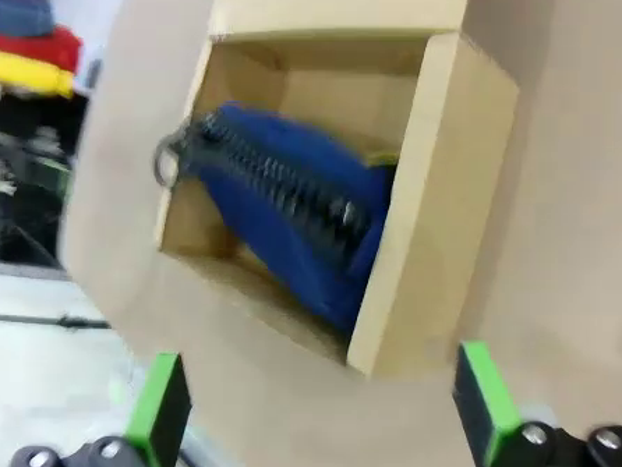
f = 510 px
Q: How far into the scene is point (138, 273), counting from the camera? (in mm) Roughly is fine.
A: 604
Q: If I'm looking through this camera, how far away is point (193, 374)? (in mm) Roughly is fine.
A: 503
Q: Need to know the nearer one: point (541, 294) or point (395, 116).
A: point (541, 294)
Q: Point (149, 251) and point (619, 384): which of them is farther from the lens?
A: point (149, 251)
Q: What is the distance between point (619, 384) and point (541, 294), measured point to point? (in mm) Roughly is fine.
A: 71
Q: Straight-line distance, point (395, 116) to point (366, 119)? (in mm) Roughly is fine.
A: 28
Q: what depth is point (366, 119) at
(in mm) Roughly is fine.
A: 380
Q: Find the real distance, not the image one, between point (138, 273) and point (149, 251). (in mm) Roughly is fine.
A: 38
